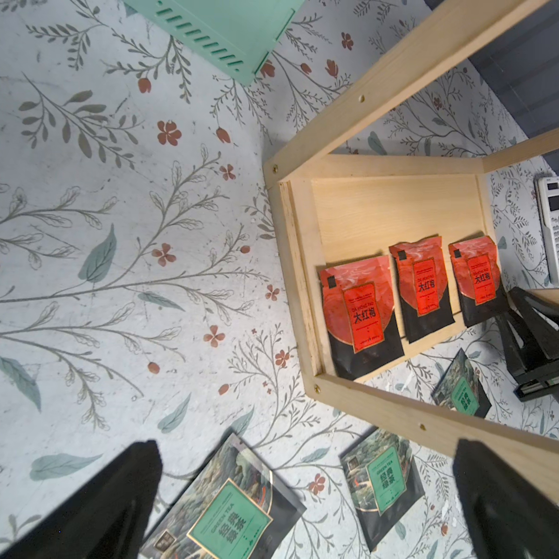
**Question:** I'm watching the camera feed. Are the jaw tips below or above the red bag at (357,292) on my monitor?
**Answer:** The jaw tips appear below the red bag at (357,292) in the image.

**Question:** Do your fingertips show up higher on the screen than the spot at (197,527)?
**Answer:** Yes.

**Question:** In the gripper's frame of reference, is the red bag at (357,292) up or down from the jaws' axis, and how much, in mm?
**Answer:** It's 41 mm down in the gripper's frame.

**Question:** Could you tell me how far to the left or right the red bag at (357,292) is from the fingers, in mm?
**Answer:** Close to 46 mm right.

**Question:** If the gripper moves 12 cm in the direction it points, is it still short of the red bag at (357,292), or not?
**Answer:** Yes.

